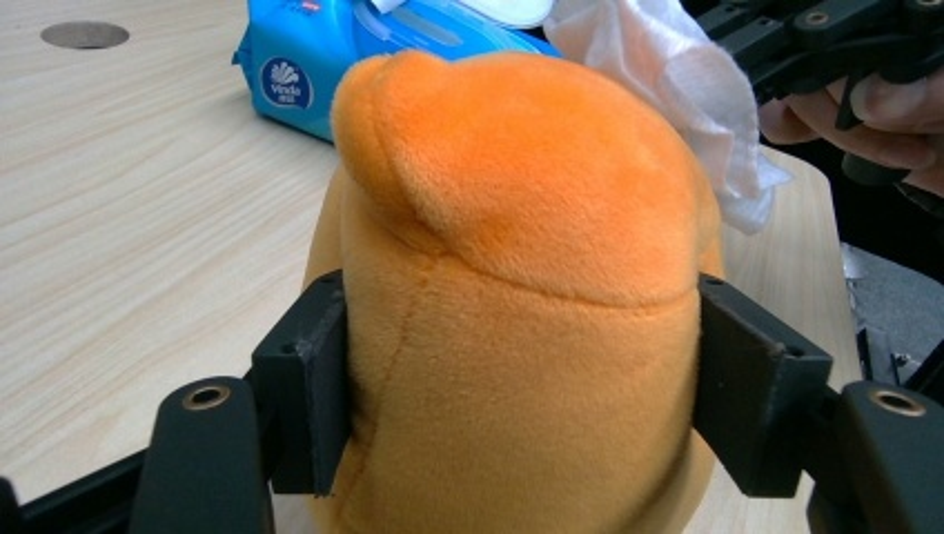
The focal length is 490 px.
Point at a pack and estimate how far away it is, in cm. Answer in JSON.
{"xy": [323, 61], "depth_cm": 25.2}
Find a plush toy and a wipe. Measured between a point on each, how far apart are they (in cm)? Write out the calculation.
Plush toy: at (517, 301), depth ≈ 6.2 cm
Wipe: at (680, 90), depth ≈ 9.1 cm
Difference in the image plane ≈ 5.1 cm
Depth difference = 9.1 - 6.2 = 2.9 cm
Straight-line distance = sqrt(difference in the image plane^2 + depth difference^2) = sqrt(5.1^2 + 2.9^2) = 5.9 cm
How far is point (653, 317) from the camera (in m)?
0.065
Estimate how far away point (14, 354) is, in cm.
16.6
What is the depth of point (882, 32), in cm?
13.0
